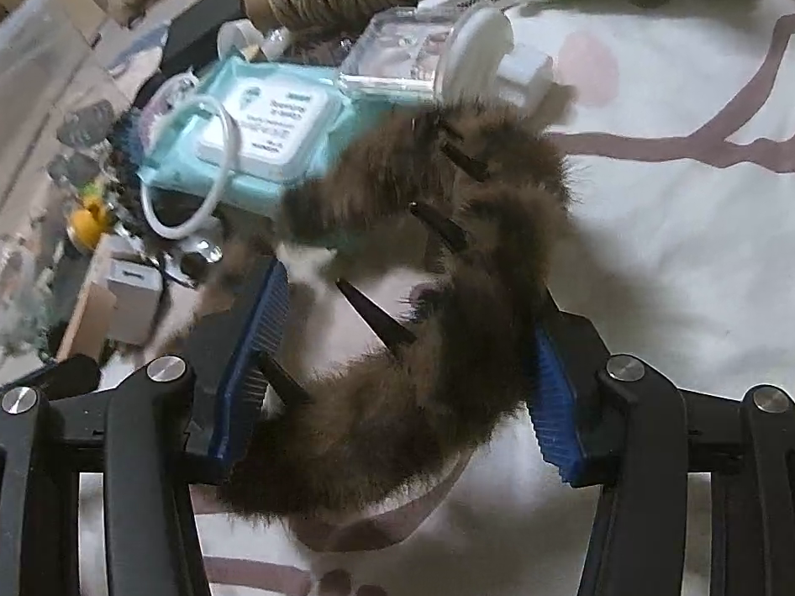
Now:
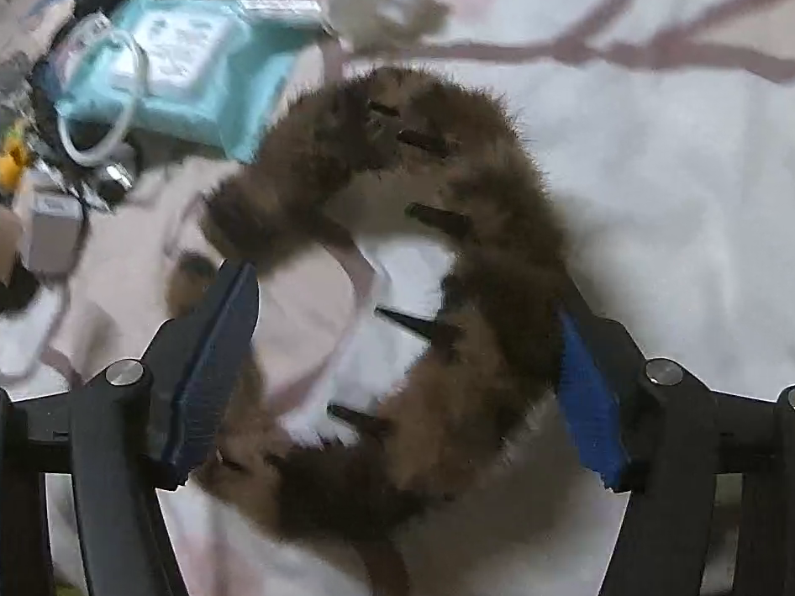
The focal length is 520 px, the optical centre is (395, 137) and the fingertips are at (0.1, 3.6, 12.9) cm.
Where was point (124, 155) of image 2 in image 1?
[211, 228]
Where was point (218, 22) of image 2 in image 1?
[316, 95]
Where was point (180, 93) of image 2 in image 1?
[273, 171]
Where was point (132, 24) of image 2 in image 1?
[222, 90]
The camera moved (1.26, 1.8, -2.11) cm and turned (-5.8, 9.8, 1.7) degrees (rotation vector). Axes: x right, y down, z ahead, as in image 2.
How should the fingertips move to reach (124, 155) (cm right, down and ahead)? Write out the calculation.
Match in image 1: (211, 228)
Lens distortion: too large to triangulate
Depth by eye ≈ 29.7 cm
Right of the camera ≈ -17.1 cm
Down from the camera ≈ 1.1 cm
From the fingertips = (right, down, depth) - fingertips = (-17.1, 1.1, 29.7) - (0.1, 3.6, 12.9) = (-17.2, -2.5, 16.8) cm
Between the fingers? no
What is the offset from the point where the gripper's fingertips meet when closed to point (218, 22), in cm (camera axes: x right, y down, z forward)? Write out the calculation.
Match in image 1: (316, 95)
Lens distortion: too large to triangulate
Depth by eye ≈ 27.8 cm
Right of the camera ≈ -10.1 cm
Down from the camera ≈ -6.5 cm
From the fingertips = (right, down, depth) - fingertips = (-10.1, -6.5, 27.8) - (0.1, 3.6, 12.9) = (-10.2, -10.1, 14.9) cm
Between the fingers? no
